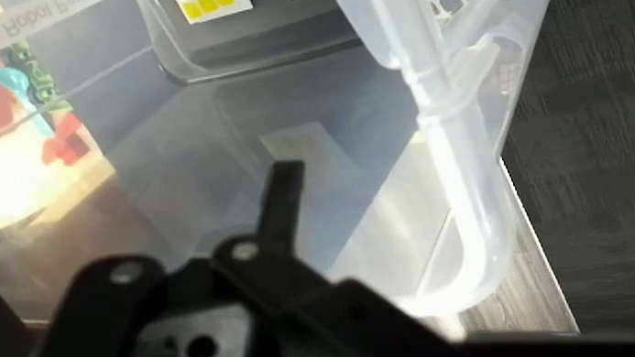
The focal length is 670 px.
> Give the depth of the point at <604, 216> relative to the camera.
~162.5 centimetres.
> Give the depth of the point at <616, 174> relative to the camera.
~154.5 centimetres.
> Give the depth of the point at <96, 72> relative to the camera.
~51.9 centimetres.
